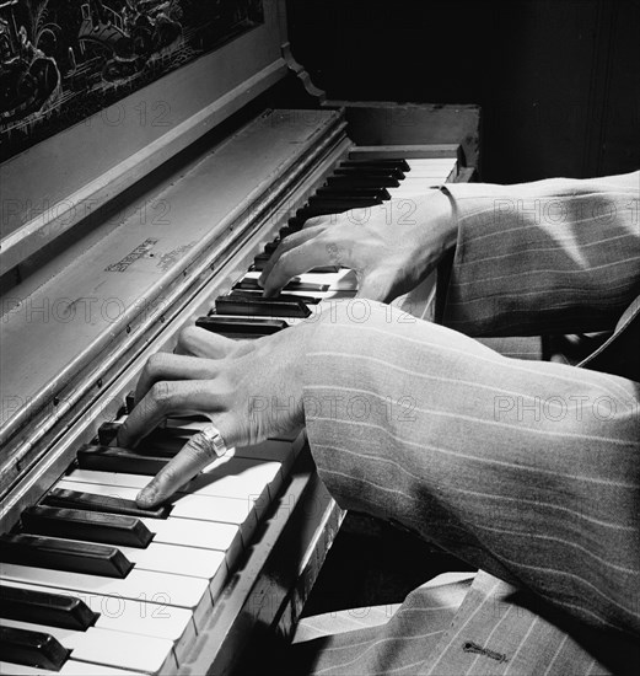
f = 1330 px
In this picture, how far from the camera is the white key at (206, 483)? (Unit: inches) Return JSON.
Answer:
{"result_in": 34.4}
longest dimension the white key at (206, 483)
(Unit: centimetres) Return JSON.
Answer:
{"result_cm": 14.4}
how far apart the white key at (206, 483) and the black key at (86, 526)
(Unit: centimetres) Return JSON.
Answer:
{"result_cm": 8.7}
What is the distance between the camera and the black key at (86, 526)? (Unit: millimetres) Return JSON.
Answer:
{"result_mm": 828}
